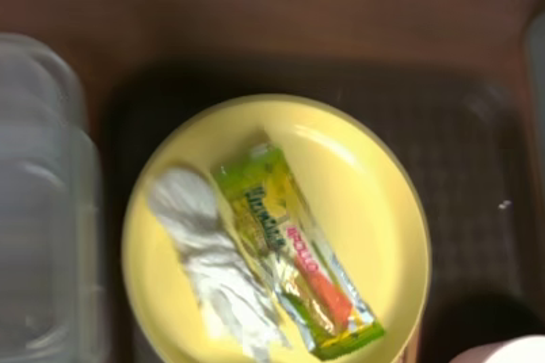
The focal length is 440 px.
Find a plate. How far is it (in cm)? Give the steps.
Position in the image: (353, 178)
Opposite edges: (122, 255), (429, 255)
Span in the image = 429 − 122 = 307 px
Physical span ≈ 18.5 cm
Distance from the camera = focal length × physical span ÷ span in the image = 440 × 18.5 ÷ 307 = 26.5 cm
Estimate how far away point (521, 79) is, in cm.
34.1
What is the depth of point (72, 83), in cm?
25.7
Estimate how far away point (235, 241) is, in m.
0.25
